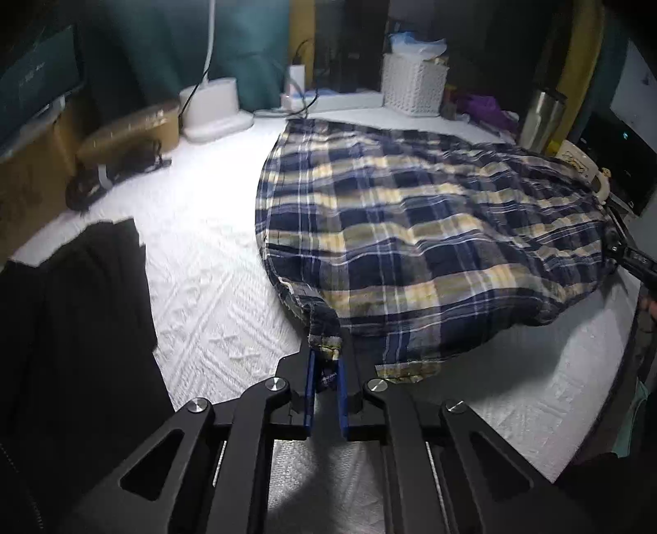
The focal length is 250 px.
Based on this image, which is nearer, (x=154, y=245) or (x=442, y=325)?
(x=442, y=325)

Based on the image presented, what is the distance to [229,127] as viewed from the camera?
0.979 ft

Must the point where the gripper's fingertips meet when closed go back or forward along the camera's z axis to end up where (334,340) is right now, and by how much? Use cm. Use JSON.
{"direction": "back", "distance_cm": 1.9}

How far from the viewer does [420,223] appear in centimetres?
16.1

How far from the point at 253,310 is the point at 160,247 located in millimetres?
99

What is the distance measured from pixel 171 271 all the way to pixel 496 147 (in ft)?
1.266

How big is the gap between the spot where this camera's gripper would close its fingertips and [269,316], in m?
0.036

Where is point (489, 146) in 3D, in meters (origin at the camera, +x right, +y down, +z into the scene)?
(0.214, -0.166, 0.250)

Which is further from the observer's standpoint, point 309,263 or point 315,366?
point 309,263

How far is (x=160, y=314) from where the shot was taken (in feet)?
0.440

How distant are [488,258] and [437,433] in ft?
0.349

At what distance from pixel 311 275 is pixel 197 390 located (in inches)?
3.59

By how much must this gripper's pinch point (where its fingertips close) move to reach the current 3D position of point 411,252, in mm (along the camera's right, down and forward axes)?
(49, -46, 11)

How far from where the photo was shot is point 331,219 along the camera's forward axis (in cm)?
17.2

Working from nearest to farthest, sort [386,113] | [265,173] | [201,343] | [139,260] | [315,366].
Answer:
[315,366] → [201,343] → [139,260] → [265,173] → [386,113]

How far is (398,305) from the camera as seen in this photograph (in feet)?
0.411

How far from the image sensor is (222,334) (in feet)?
0.433

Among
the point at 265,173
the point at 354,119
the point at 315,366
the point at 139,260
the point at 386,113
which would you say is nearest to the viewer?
the point at 315,366

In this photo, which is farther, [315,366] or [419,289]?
[419,289]

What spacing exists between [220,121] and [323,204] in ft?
0.879

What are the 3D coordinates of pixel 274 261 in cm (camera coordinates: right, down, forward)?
(-3.1, -0.6, 14.9)

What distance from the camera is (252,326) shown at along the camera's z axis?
0.450 ft

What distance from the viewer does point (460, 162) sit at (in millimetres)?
235

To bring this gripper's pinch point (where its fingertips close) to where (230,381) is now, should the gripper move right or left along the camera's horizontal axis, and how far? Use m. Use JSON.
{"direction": "left", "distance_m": 0.050}

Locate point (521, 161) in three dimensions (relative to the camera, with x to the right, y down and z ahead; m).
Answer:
(0.257, -0.147, 0.236)

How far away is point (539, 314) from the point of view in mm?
112
